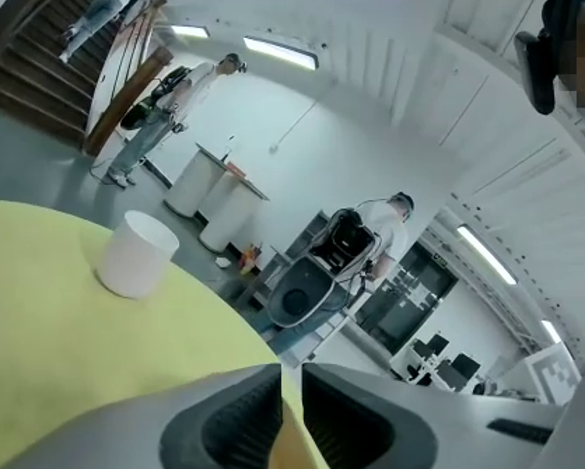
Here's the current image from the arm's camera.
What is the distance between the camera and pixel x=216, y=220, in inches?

77.1

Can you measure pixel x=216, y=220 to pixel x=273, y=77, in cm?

226.6

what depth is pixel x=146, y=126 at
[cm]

159.8

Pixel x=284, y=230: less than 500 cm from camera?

yes

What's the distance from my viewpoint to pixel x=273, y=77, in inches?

105.8

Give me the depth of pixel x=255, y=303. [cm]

216.7

